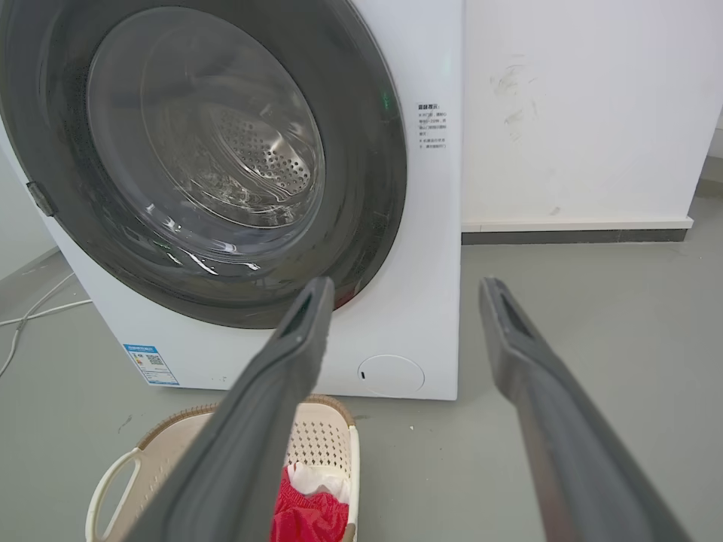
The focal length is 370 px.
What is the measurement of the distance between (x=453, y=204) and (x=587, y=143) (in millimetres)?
704

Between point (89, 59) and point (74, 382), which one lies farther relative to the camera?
point (74, 382)

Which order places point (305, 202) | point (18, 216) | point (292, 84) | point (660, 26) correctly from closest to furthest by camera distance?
1. point (292, 84)
2. point (305, 202)
3. point (660, 26)
4. point (18, 216)

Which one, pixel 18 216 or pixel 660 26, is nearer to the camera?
pixel 660 26

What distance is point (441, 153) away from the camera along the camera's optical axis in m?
0.403

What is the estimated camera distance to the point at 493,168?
3.238ft

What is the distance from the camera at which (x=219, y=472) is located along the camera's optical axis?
62 mm

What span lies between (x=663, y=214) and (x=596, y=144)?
0.972 ft

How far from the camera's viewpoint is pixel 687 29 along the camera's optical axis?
0.722m

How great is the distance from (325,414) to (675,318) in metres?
0.779

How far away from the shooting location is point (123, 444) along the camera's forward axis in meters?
0.708

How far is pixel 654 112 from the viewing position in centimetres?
82.7

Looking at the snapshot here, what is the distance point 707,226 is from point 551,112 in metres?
0.658

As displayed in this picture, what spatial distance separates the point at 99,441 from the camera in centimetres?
72.5

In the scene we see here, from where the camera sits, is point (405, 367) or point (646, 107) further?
point (646, 107)

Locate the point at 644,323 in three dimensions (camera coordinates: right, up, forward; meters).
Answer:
(0.619, -0.116, 0.757)

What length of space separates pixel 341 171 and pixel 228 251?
0.796ft

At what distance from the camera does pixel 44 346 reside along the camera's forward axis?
1.002 m

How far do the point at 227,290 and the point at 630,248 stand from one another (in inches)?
41.64

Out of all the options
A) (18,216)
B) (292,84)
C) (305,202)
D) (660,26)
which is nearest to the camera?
(292,84)

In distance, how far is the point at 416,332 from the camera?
564mm

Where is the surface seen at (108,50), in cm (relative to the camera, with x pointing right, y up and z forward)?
(-28.7, 25.1, 43.7)

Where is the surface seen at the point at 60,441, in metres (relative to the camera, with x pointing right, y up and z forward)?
(-0.568, -0.323, 0.740)
